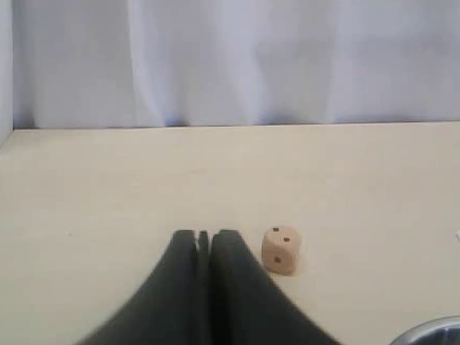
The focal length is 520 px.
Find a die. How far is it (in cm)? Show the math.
Pixel: (281, 248)
Opposite edges: (276, 273), (284, 226)
Span in pixels = √((284 - 276)² + (273 - 226)²) = 48 px
Real span ≈ 3.9 cm
Depth = focal length × real span / span in pixels = 520 × 3.9 / 48 = 42.2 cm
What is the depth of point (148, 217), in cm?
51.1
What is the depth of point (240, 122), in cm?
69.5
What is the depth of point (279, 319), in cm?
7.8
